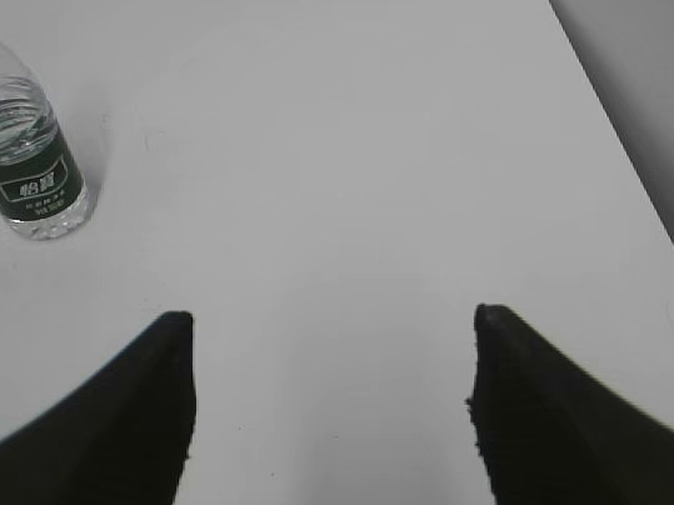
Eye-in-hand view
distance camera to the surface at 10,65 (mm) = 358
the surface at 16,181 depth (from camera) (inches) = 15
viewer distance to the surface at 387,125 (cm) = 53
